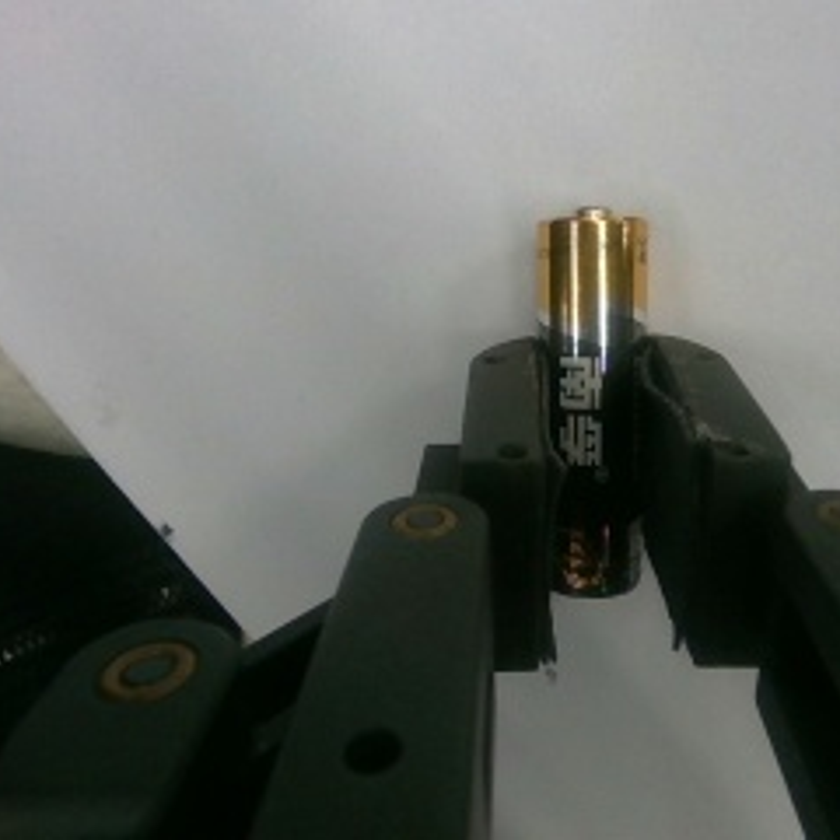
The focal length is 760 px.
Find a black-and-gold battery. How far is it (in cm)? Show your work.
Location: (593, 239)
Edges: (591, 208), (591, 596)
Span in the image = 596 - 208 = 388 px
True span ≈ 4.8 cm
Distance = focal length × true span / span in the image = 760 × 4.8 / 388 = 9.4 cm
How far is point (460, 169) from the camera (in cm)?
10.5
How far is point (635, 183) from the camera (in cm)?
10.3
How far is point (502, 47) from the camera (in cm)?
10.1
